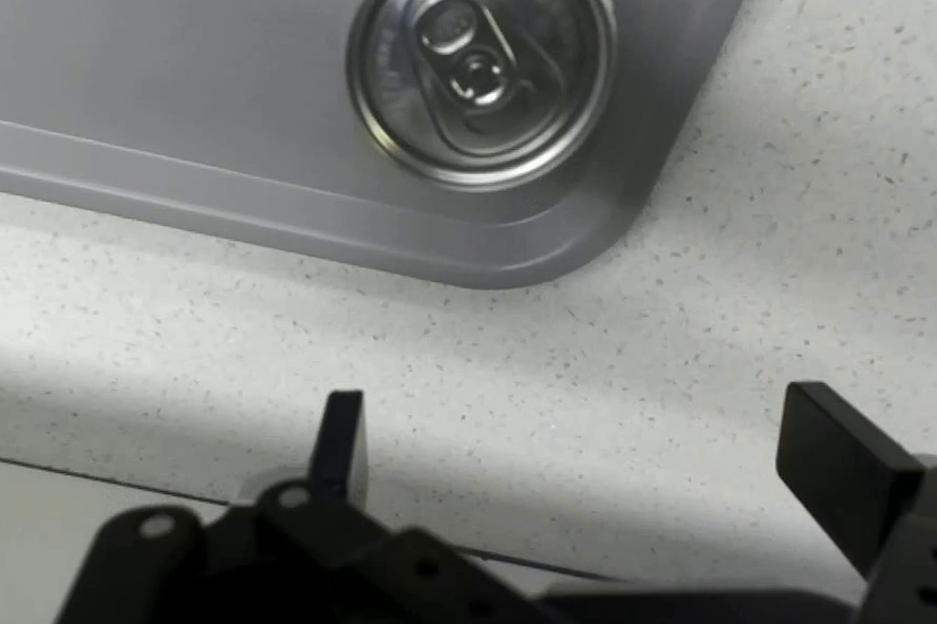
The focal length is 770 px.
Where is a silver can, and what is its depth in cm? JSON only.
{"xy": [480, 50], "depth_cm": 25.5}
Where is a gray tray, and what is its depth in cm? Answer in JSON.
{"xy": [113, 87], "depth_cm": 27.0}
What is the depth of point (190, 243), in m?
0.32
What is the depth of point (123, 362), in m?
0.36
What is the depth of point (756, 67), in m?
0.26
